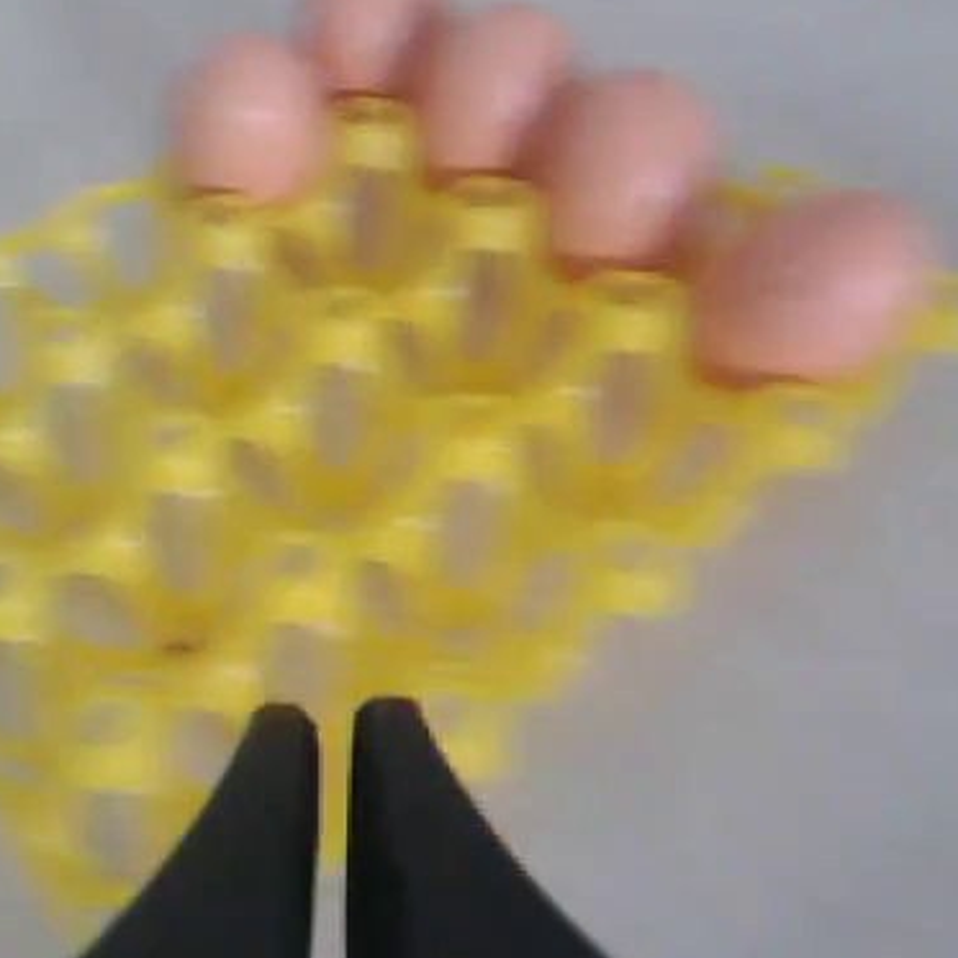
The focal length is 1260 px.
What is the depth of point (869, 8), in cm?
39.8
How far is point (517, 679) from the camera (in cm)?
28.4
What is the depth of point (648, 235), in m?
0.295
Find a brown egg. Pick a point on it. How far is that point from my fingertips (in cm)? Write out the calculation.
Where the fingertips would meet: pixel (337, 790), depth ≈ 12.0 cm
Brown egg: pixel (247, 119), depth ≈ 32.7 cm
Ahead = object depth − fingertip depth = 32.7 − 12.0 = 20.7 cm
Right of the fingertips ≈ -2.4 cm
Down from the fingertips ≈ -11.8 cm
Straight-line distance = √(ahead² + right² + down²) = √(20.7² + (-2.4)² + (-11.8)²) = 23.9 cm
